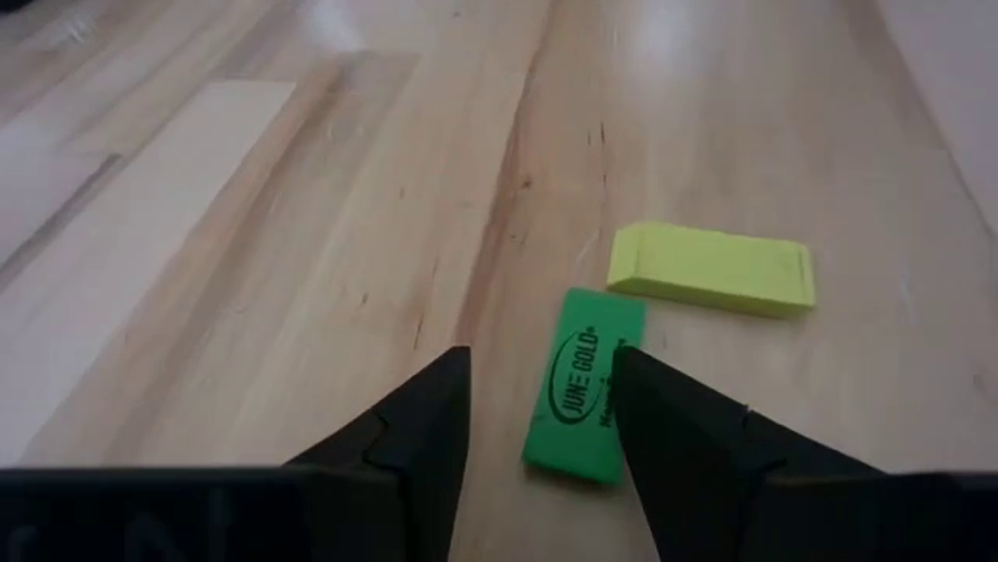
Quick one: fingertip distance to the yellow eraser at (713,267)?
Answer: 0.055 meters.
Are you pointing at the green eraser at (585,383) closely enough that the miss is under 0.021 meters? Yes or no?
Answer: Yes.
